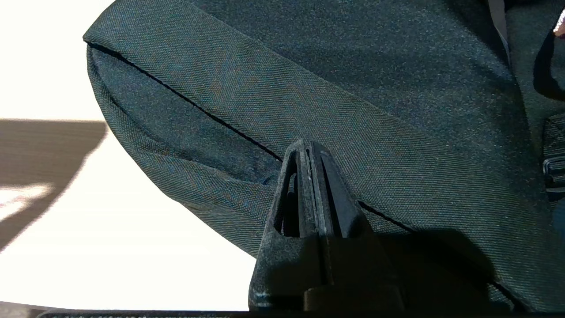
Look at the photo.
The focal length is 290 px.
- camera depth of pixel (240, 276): 19.1 cm
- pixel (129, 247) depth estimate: 20.3 cm
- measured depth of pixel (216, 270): 19.3 cm
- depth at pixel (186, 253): 20.0 cm
